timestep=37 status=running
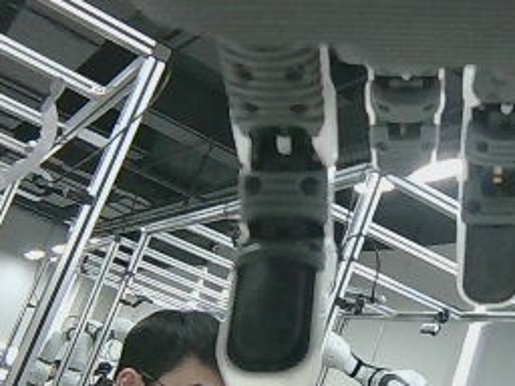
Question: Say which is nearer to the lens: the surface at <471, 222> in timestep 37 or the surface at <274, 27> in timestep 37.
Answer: surface at <274, 27> in timestep 37

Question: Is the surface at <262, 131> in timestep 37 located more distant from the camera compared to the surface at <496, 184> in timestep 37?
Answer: no

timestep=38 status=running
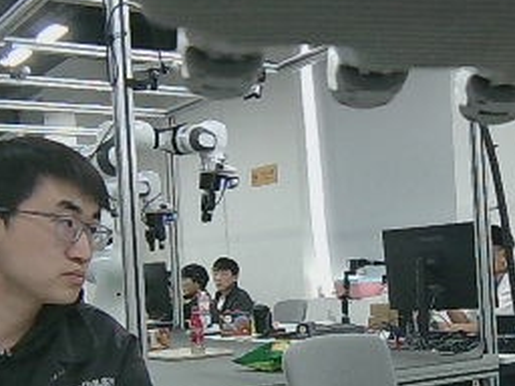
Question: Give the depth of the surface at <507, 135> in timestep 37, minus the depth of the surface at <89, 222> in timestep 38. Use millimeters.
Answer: -1083

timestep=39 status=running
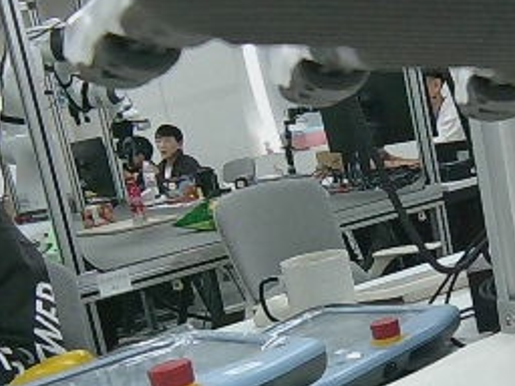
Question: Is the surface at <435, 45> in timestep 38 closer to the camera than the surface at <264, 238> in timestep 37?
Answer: yes

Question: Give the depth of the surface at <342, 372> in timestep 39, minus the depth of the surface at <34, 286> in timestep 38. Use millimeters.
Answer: -458

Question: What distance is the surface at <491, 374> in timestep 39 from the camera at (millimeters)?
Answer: 554

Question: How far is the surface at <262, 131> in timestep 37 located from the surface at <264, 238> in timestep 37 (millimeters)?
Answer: 19

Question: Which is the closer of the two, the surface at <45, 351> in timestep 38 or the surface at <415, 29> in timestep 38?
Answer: surface at <415, 29> in timestep 38

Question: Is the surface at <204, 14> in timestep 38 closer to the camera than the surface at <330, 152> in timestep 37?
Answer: yes

